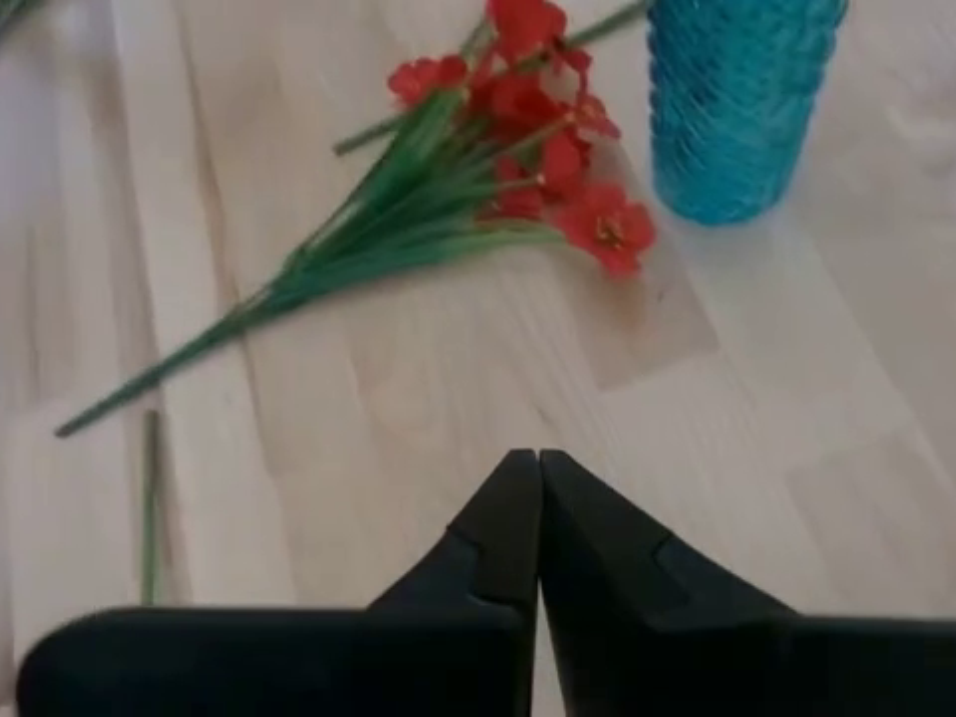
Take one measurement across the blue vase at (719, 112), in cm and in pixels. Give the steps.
True size ≈ 4.8 cm
Endpoints: (652, 112), (811, 112)
Size in the image = 811 − 652 = 159 px
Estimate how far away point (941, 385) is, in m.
0.218
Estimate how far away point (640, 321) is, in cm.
25.2
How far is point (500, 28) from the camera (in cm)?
24.8
